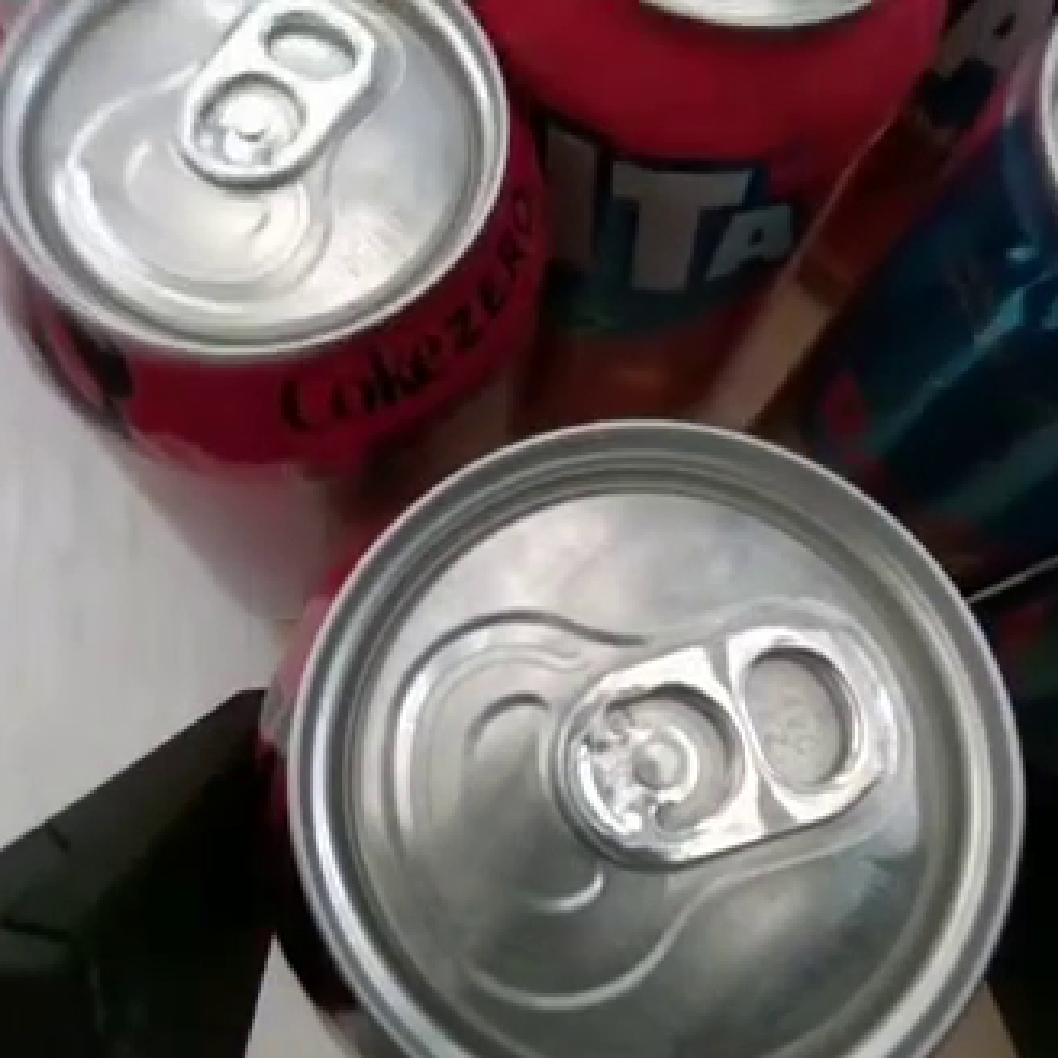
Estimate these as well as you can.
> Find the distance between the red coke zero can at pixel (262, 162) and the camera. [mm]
106
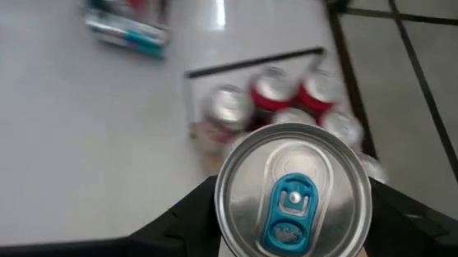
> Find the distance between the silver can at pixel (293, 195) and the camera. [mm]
87
